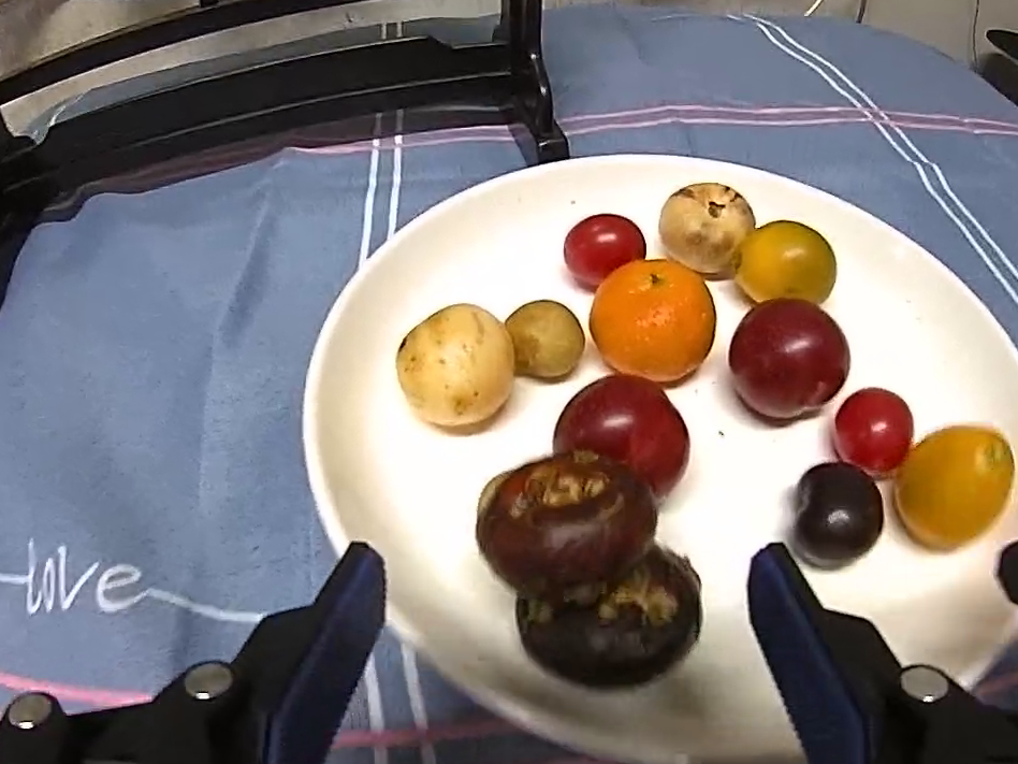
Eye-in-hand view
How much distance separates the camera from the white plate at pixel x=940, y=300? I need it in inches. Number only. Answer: 9.5
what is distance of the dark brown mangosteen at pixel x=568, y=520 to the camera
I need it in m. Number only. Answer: 0.140
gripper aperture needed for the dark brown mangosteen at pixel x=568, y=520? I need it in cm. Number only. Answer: 4.0
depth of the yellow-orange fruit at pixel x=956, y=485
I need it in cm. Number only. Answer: 16.4
